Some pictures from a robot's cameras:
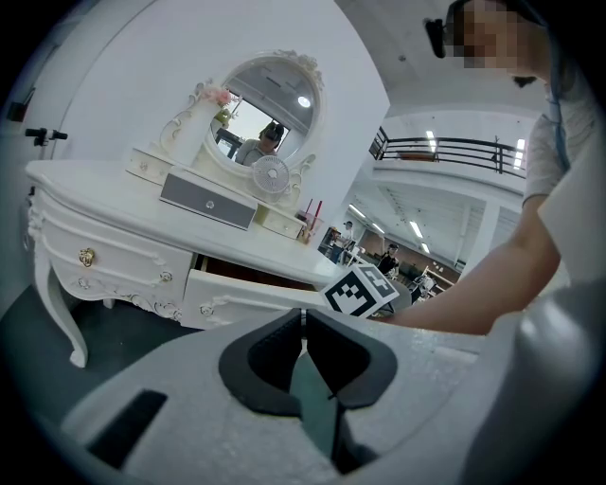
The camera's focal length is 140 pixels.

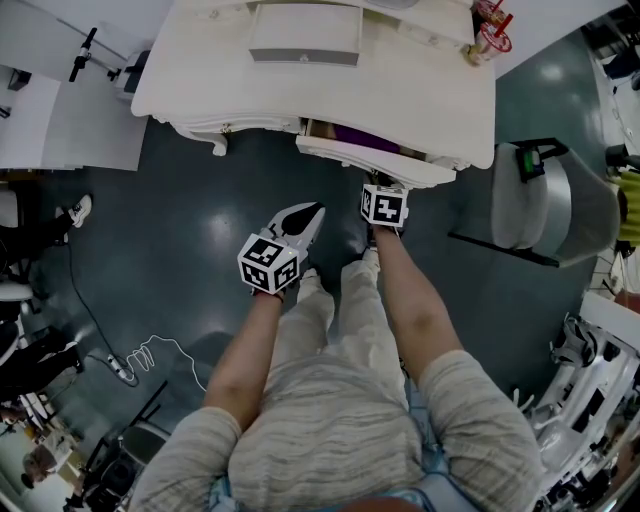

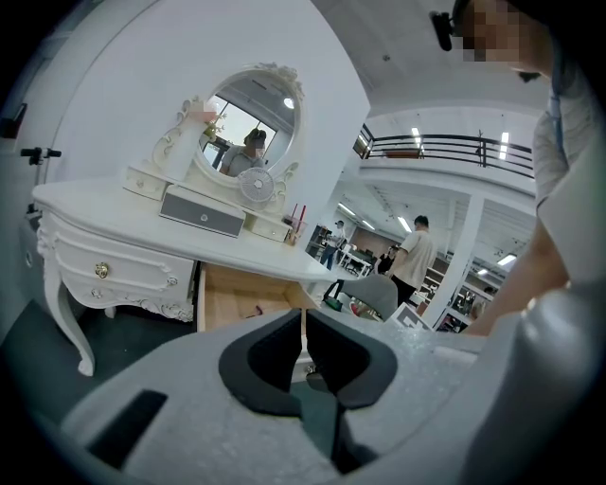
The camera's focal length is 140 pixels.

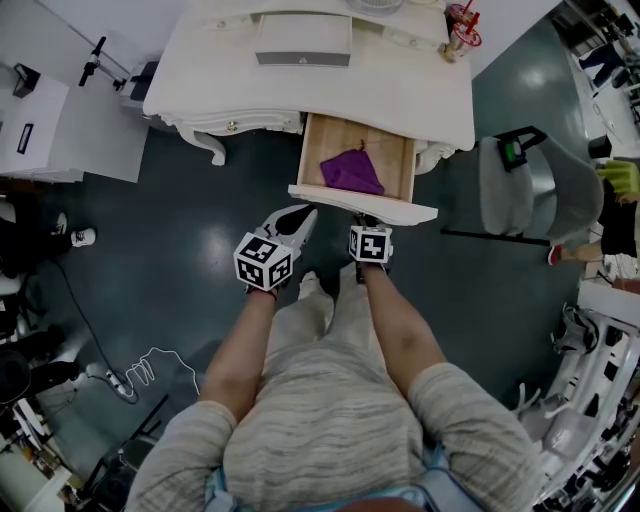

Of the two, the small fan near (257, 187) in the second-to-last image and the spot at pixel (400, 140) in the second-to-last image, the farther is the spot at pixel (400, 140) in the second-to-last image.
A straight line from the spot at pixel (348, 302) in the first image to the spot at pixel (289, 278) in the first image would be 188 millimetres long.
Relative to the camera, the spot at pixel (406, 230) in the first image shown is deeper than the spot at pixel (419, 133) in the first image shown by 1971 millimetres.
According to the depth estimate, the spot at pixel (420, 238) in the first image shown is 4158 millimetres from the camera.
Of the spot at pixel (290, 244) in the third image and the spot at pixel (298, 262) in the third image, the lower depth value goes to the spot at pixel (298, 262) in the third image.
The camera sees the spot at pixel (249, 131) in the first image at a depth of 556 millimetres.
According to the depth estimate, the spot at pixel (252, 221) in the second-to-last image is 613 millimetres from the camera.
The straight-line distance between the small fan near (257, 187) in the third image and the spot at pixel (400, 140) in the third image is 4057 millimetres.
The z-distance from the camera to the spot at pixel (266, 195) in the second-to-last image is 601 millimetres.
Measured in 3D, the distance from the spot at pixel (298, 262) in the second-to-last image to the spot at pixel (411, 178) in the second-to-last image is 2932 millimetres.
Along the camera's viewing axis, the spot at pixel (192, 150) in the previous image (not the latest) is 413 millimetres out.
